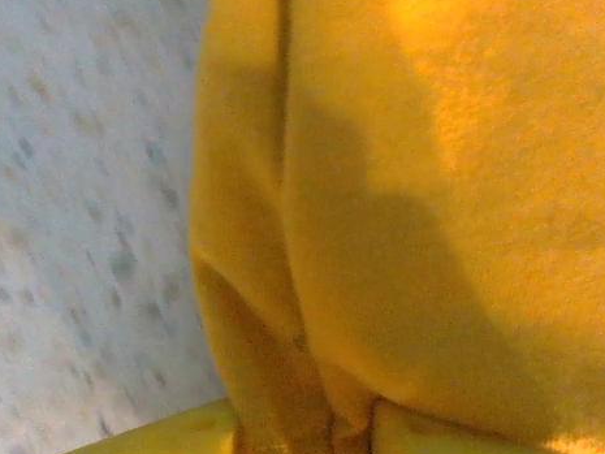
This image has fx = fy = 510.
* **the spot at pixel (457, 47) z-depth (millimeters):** 82
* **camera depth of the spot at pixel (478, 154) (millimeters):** 83
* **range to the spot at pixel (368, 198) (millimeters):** 82
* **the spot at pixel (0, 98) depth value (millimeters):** 84
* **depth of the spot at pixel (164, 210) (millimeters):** 88
